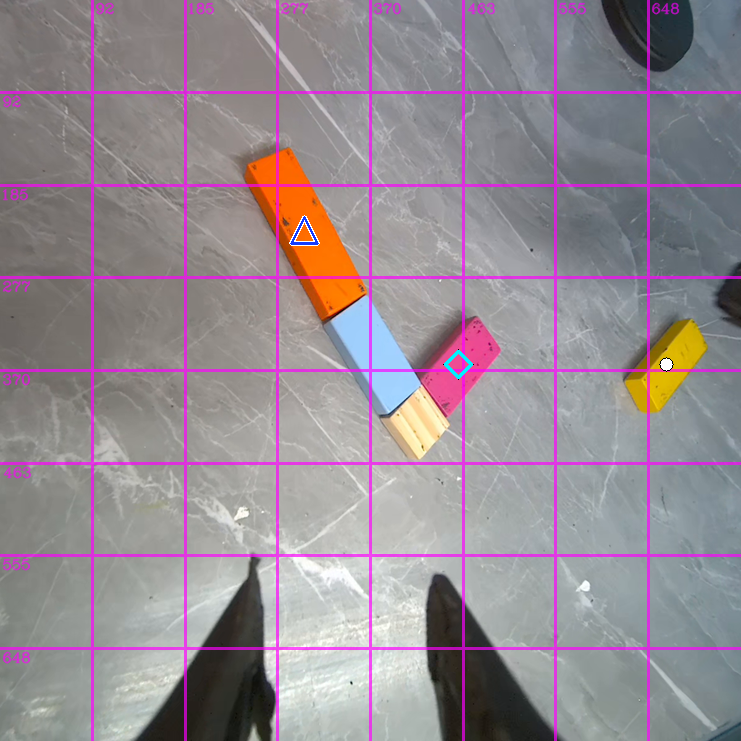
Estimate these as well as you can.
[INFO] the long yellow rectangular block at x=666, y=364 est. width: 37mm
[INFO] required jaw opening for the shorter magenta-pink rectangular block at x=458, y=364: 32mm
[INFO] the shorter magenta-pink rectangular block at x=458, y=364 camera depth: 259mm
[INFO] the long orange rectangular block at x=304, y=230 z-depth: 231mm
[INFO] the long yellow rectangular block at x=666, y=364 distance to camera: 335mm
